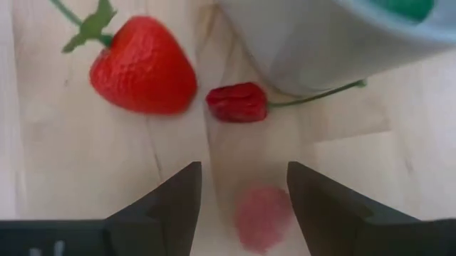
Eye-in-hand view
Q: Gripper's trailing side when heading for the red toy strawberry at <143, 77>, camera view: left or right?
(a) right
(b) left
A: (a) right
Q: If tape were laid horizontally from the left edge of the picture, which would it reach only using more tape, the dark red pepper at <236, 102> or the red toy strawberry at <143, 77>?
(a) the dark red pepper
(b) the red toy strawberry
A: (a) the dark red pepper
